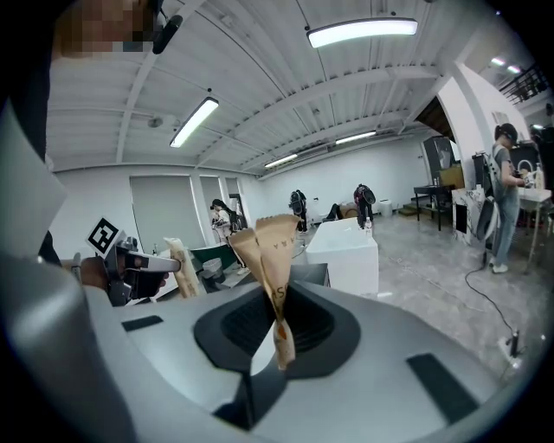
Which is at a greater distance from the camera, the spot at (385, 225) or the spot at (182, 134)?
Answer:
The spot at (385, 225) is the farther one.
Compute the depth of the spot at (246, 205) in camera coordinates. In centimeters, please.
Answer:
About 486cm from the camera.
What depth does the camera see the spot at (312, 225) at in centimeters?
Answer:
Its depth is about 501cm.
Please report the distance between the lens and the spot at (389, 178). In centimeters, please.
Answer:
The spot at (389, 178) sits about 365cm away.
what depth is the spot at (368, 138) at
In centimeters, please.
Answer:
It's roughly 354cm from the lens.
Depth of the spot at (325, 178) from the viewer in centimeters?
Answer:
The depth is 461cm.
